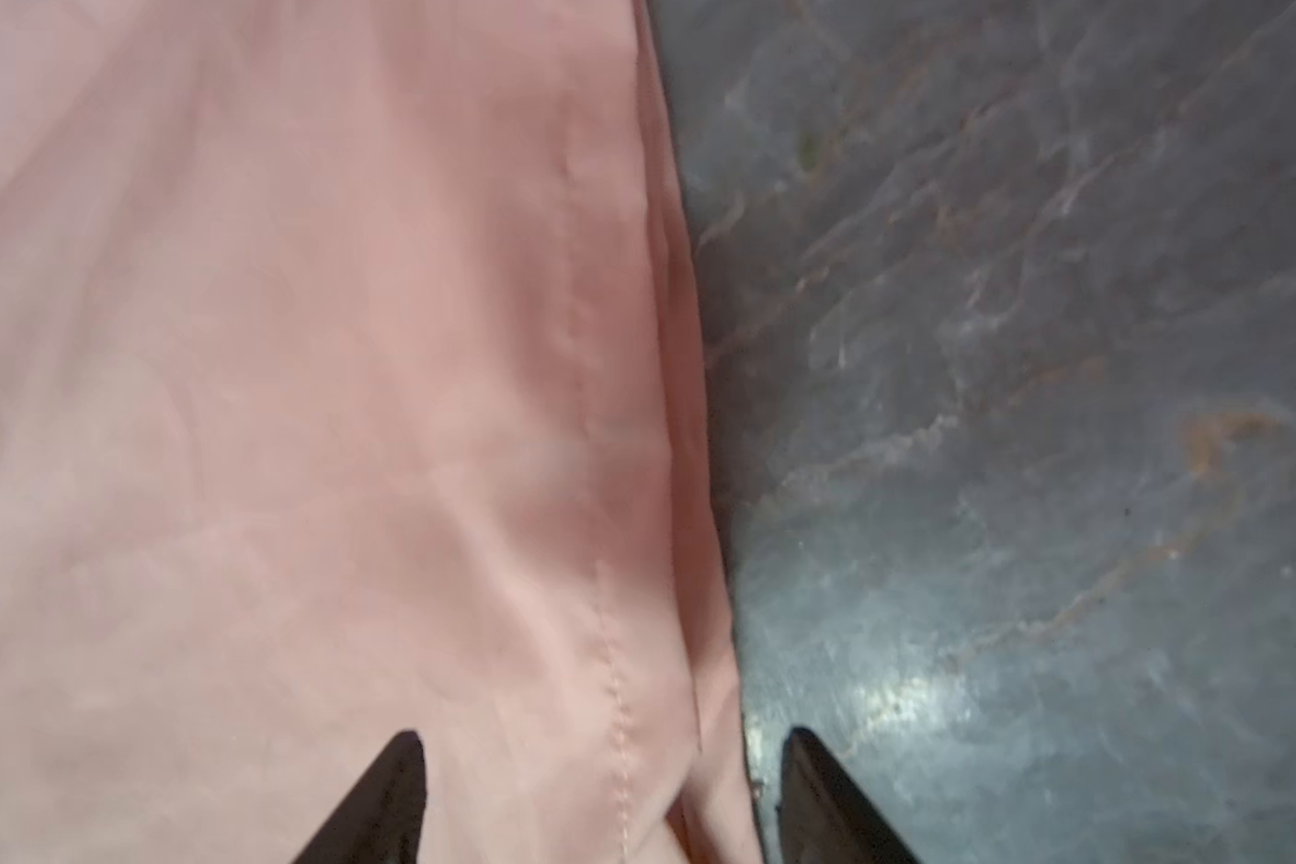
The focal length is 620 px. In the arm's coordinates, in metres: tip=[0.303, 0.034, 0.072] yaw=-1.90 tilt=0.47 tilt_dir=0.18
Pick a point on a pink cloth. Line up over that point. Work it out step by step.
Pink cloth: pixel (214, 455)
Going straight down, the gripper lands at: (631, 657)
Error right in the image ≈ -0.096 m
Error up in the image ≈ 0.039 m
Image right, in the arm's axes = (cos(yaw), sin(yaw)) = (cos(-1.90), sin(-1.90)) = (-0.323, -0.946)
Image up, in the arm's axes = (-sin(yaw), cos(yaw)) = (0.946, -0.323)
Move = error right × image right + error up × image up = -0.096 × (-0.323, -0.946) + 0.039 × (0.946, -0.323) = (0.068, 0.078) m
Target = tip + move = (0.303, 0.034) + (0.068, 0.078) = (0.371, 0.112) m
Length of the move = √(0.068² + 0.078²) = 0.103 m
Lined up before the move (within 0.02 m)? 0.103 ≥ 0.02, so no
